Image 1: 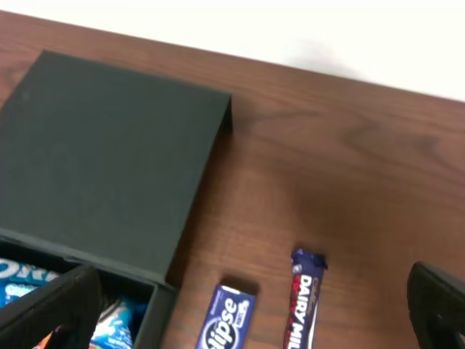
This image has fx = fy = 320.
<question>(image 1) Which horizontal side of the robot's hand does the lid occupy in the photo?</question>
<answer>left</answer>
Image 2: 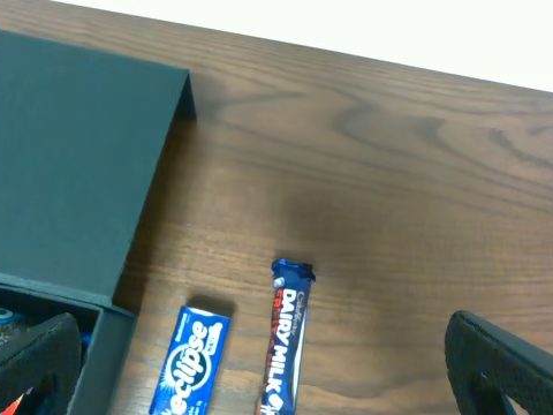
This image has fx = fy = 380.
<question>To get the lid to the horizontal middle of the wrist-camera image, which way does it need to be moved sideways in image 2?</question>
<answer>right</answer>
